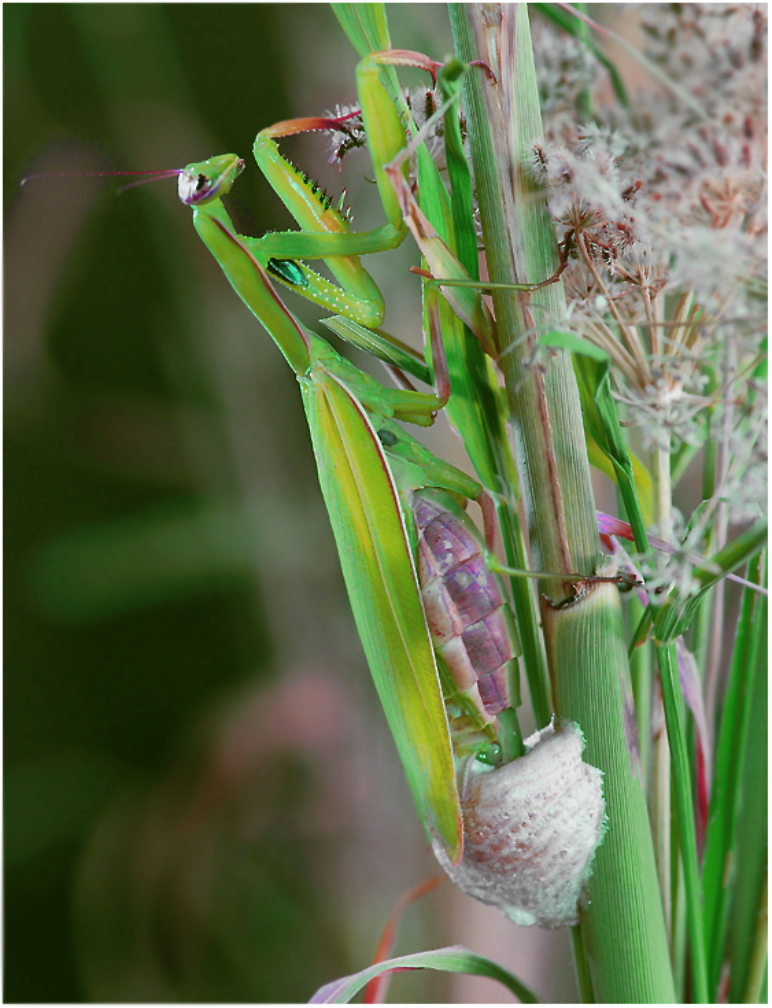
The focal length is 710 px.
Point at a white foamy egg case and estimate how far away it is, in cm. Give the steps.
Position in the image: (532, 829)
Edges: (508, 916), (560, 722)
Apparent span = √((560 - 508)² + (916 - 722)²) = 201 px
True span ≈ 1.9 cm
Distance from the camera = focal length · true span / apparent span = 710 · 1.9 / 201 = 6.7 cm
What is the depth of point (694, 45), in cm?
5.5
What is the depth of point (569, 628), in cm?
6.5
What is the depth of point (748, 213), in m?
0.054
